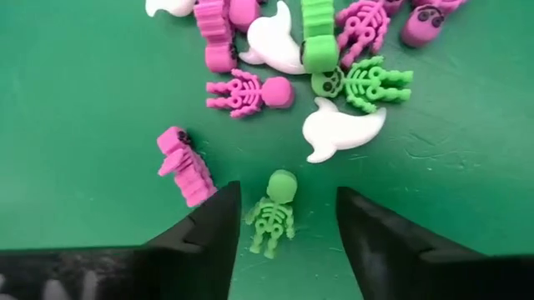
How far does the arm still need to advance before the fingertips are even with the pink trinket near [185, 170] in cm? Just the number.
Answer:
0.9
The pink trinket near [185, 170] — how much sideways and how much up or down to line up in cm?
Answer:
left 4.6, up 0.7
